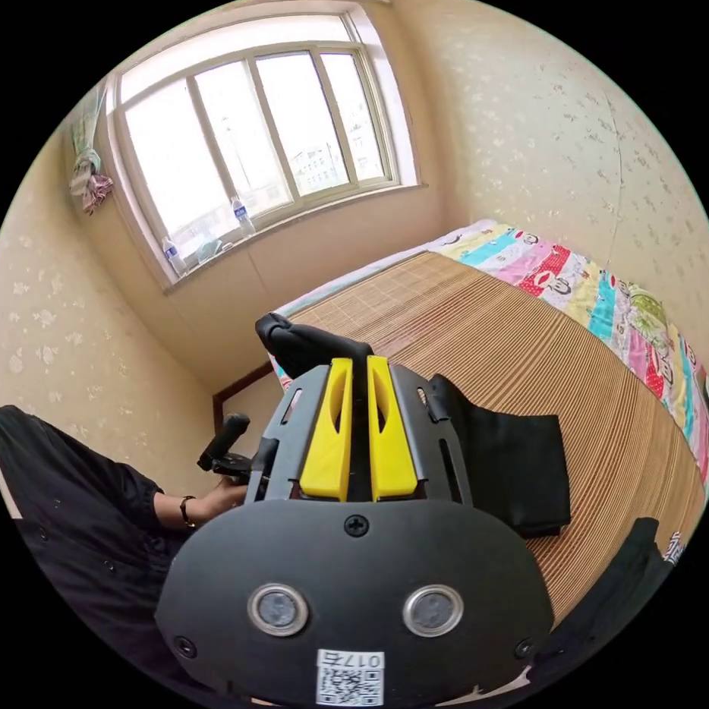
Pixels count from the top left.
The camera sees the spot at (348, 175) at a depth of 117 cm.
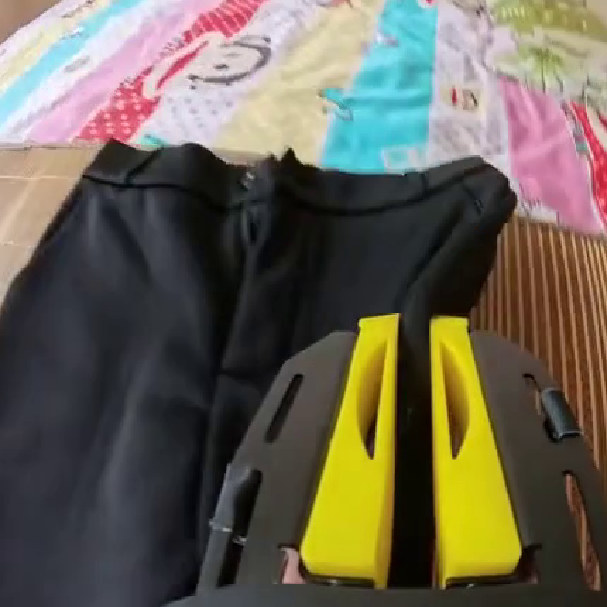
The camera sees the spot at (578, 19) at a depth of 51 cm.
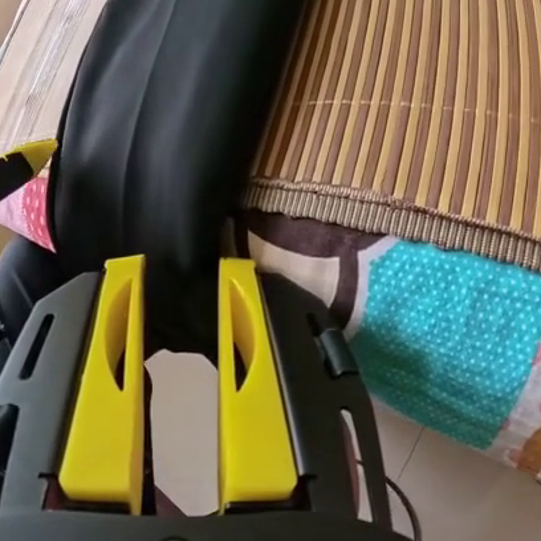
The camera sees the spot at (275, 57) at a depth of 15 cm.
